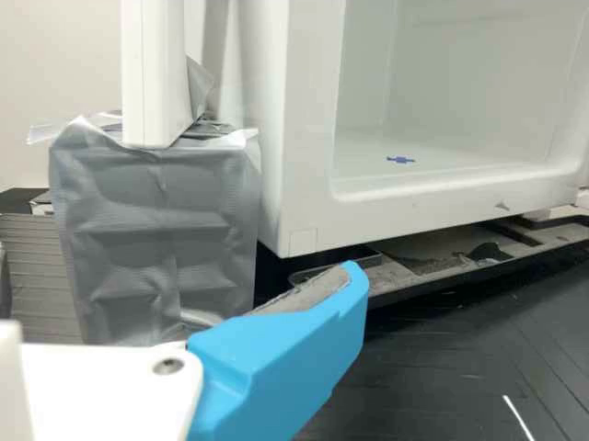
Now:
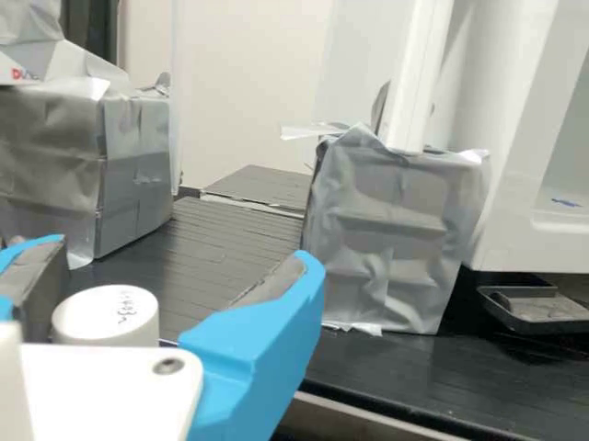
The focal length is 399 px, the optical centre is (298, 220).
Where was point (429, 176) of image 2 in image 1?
[188, 170]
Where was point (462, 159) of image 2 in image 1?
[224, 144]
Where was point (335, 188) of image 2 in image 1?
[74, 201]
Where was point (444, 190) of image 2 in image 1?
[211, 182]
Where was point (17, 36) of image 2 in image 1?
out of view
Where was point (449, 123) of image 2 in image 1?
[240, 97]
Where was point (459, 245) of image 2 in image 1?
[248, 238]
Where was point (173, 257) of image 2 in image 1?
out of view
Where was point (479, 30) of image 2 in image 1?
out of view
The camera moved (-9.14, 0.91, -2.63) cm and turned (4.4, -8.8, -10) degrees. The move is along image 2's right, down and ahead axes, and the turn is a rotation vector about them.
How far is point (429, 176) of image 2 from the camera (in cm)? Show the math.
Same point in image 1: (188, 170)
Lens distortion: small
Without the rotation = (188, 170) rotated by (-4.4, 8.8, 10) degrees = (259, 189)
Parallax in x = 259 - 429 = -170 px
Pixels from centre = 259 - 298 = -39 px
Depth = (focal length * move right - pixels from centre * move ahead) / parallax = (399 * (-9.14) - (-39) * (-2.63)) / (-170) = (-3646.86 - 102.57) / (-170) = -3749.43 / (-170) = 22.1 cm
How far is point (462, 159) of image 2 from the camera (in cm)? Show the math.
Same point in image 1: (224, 144)
Lens distortion: small
Without the rotation = (224, 144) rotated by (-4.4, 8.8, 10) degrees = (298, 170)
Parallax in x = 298 - 462 = -164 px
Pixels from centre = 298 - 298 = 0 px
Depth = (focal length * move right - pixels from centre * move ahead) / parallax = (399 * (-9.14) - 0 * (-2.63)) / (-164) = (-3646.86 - 0) / (-164) = -3646.86 / (-164) = 22.2 cm
